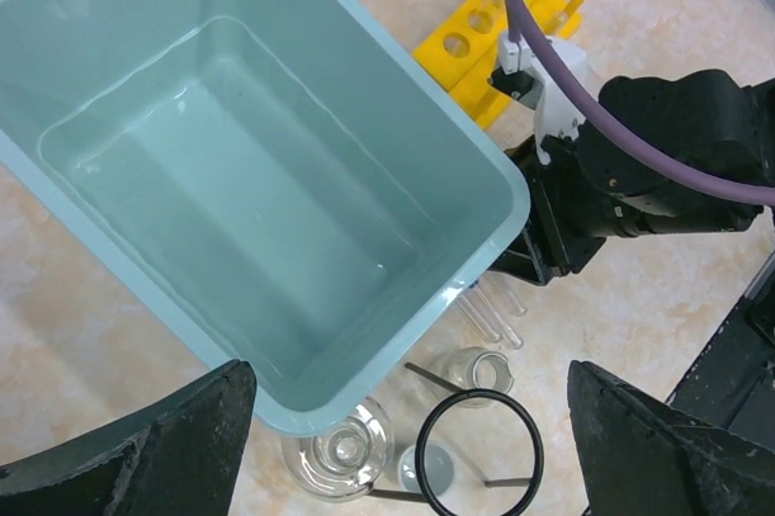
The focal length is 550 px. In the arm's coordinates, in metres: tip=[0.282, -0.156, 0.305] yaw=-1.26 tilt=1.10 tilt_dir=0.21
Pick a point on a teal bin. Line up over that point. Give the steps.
Teal bin: at (230, 133)
Where the gripper would land: (350, 401)
Error right in the image ~ -0.091 m
Error up in the image ~ 0.219 m
Image right, in the arm's axes = (cos(yaw), sin(yaw)) = (cos(-1.26), sin(-1.26)) = (0.306, -0.952)
Image up, in the arm's axes = (-sin(yaw), cos(yaw)) = (0.952, 0.306)
Move = error right * image right + error up * image up = -0.091 * (0.306, -0.952) + 0.219 * (0.952, 0.306) = (0.181, 0.154) m
Target = tip + move = (0.282, -0.156) + (0.181, 0.154) = (0.463, -0.002) m
Distance to move = sqrt(0.181**2 + 0.154**2) = 0.238 m
Lined up already (within 0.02 m)? 0.238 >= 0.02, so no
